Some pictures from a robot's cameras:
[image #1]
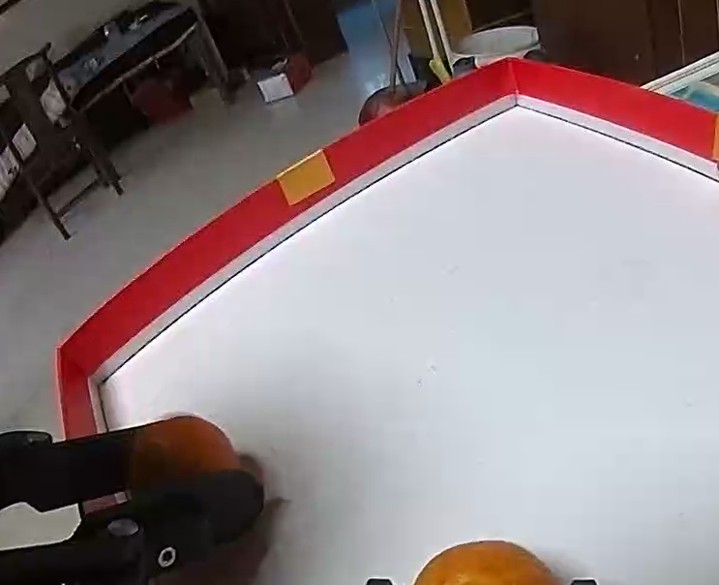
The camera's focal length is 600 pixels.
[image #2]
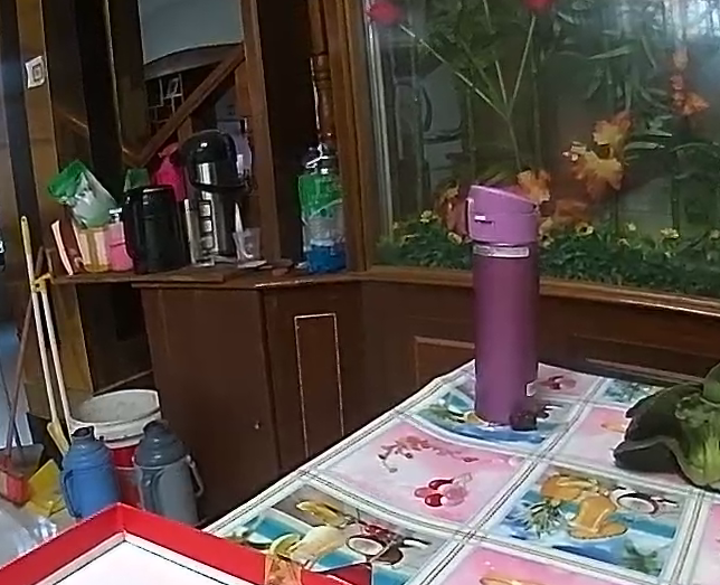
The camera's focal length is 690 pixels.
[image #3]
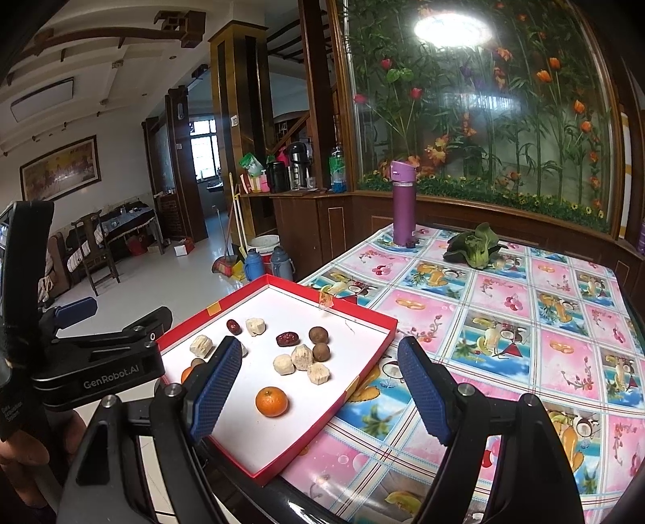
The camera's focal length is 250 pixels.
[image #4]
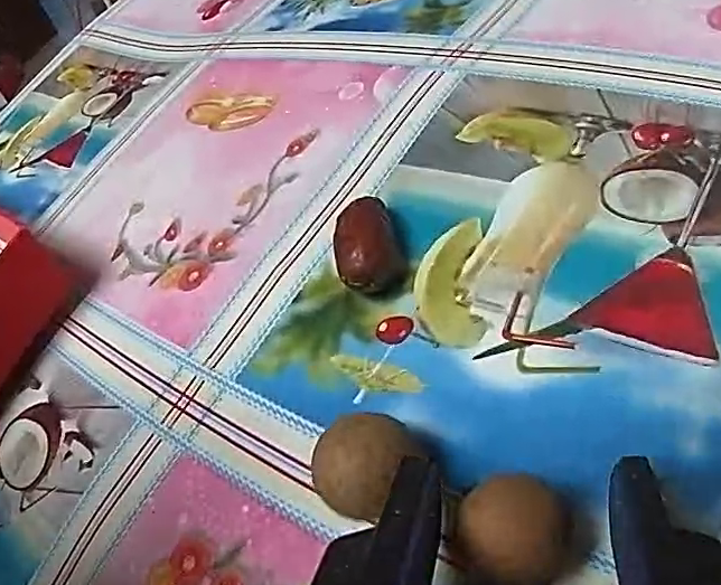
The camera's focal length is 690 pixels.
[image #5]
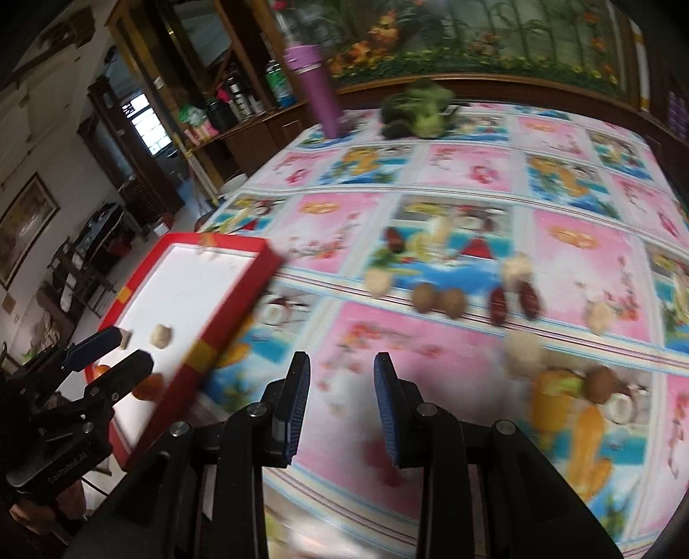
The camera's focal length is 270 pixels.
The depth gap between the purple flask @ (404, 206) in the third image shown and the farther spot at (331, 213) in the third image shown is 40.4 inches.
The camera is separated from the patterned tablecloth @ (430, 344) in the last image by 6.5 inches.
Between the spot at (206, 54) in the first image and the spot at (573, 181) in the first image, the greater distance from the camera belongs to the spot at (206, 54) in the first image.
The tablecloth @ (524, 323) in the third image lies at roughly 11.8 inches from the camera.
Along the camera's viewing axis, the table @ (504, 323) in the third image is 12.3 inches out.
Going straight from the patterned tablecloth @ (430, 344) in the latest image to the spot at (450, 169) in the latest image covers 9.2 inches.
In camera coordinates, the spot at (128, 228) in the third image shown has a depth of 103.9 inches.
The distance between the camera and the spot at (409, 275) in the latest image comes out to 8.1 inches.
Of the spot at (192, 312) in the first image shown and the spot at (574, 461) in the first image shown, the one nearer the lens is the spot at (574, 461) in the first image shown.
